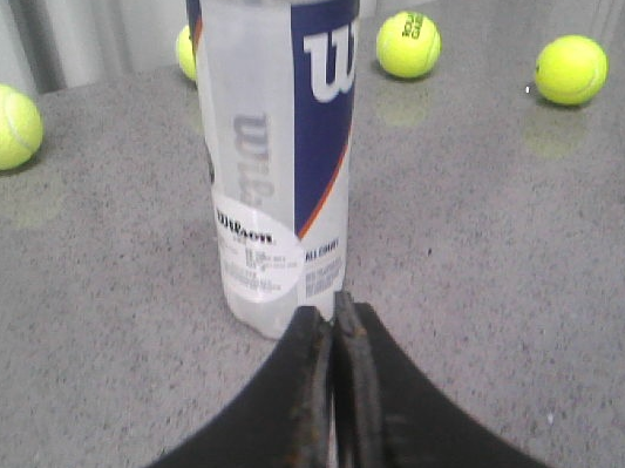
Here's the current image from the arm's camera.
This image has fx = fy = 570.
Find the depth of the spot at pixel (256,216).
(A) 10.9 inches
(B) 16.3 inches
A
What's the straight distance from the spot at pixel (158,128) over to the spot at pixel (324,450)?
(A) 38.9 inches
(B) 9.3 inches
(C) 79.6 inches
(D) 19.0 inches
D
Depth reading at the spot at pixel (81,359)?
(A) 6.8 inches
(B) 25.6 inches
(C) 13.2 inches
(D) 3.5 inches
C
